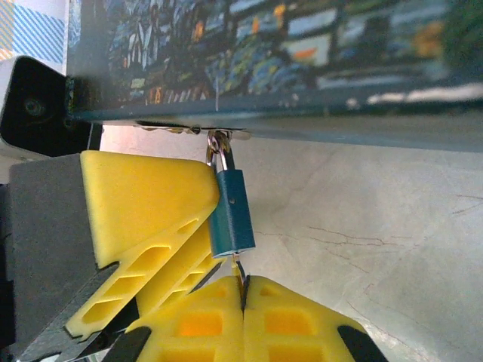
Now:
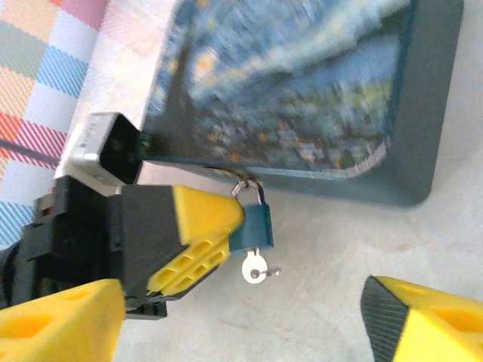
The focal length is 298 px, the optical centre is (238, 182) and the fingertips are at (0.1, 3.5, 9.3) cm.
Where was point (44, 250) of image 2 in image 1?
out of view
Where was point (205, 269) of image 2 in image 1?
[200, 274]
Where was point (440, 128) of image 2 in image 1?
out of view
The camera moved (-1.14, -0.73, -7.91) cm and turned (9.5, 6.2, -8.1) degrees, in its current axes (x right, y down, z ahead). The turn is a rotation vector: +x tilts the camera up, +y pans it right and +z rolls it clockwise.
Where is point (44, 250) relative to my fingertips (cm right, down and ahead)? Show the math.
Match in image 1: out of view, so can't triangulate
Depth ≈ 13.4 cm
Right of the camera = (x - centre x) * depth / focal length = (44 - 238) * 13.4 / 298 = -8.7 cm
Down from the camera = (y - centre y) * depth / focal length = (250 - 182) * 13.4 / 298 = 3.1 cm
From the fingertips = (right, down, depth) - fingertips = (-8.7, 3.1, 13.4) - (0.1, 3.5, 9.3) = (-8.8, -0.4, 4.1) cm
Between the fingers? no
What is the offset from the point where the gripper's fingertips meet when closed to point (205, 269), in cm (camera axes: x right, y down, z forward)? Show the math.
Match in image 1: (200, 274)
Lens distortion: small
With the camera's turn undone = (200, 274) rotated by (-9.5, -6.2, 8.1) degrees = (145, 325)
Shift in x = 145 - 205 = -60 px
Pixels from centre = 145 - 238 = -93 px
Depth = (focal length * move right - pixels from centre * move ahead) / shift = (298 * (-1.14) - (-93) * (-7.91)) / (-60) = (-339.72 - 735.63) / (-60) = -1075.35 / (-60) = 17.9 cm
Right of the camera = (x - centre x) * depth / focal length = (205 - 238) * 17.9 / 298 = -2.0 cm
Down from the camera = (y - centre y) * depth / focal length = (269 - 182) * 17.9 / 298 = 5.2 cm
From the fingertips = (right, down, depth) - fingertips = (-2.0, 5.2, 17.9) - (0.1, 3.5, 9.3) = (-2.1, 1.7, 8.6) cm
Between the fingers? no
